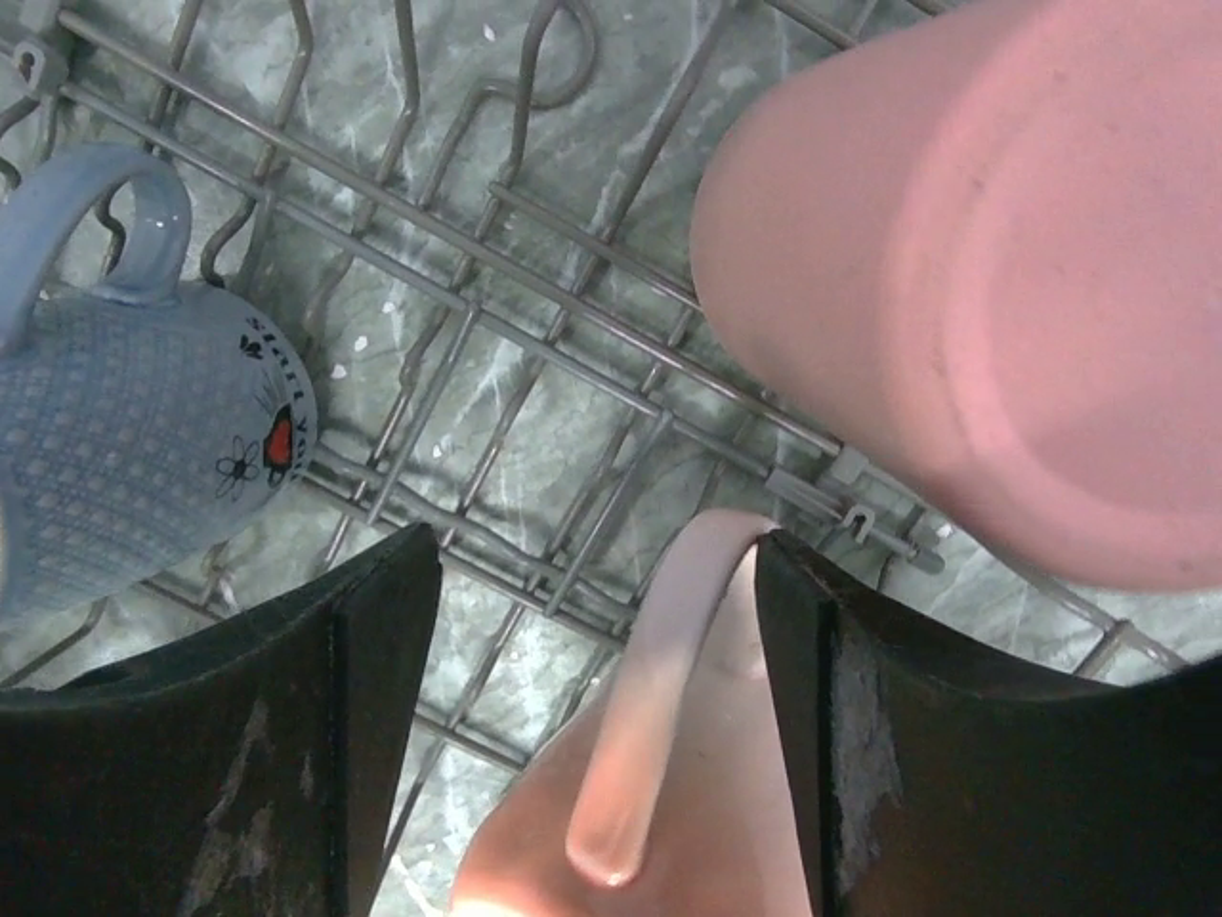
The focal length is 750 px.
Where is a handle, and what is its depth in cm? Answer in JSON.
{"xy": [617, 801], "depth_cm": 12.9}
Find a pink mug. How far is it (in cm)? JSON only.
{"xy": [655, 810], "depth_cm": 13.6}
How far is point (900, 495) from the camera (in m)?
0.214
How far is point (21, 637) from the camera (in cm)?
24.3
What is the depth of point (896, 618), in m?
0.097
